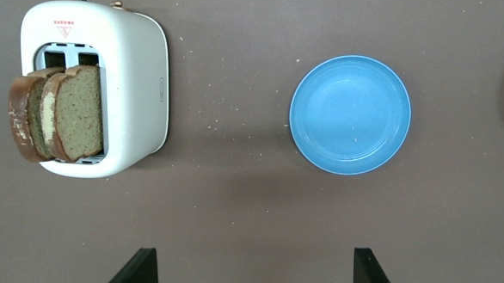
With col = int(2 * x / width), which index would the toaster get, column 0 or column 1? column 0
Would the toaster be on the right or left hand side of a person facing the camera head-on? right
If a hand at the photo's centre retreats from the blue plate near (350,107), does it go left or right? left
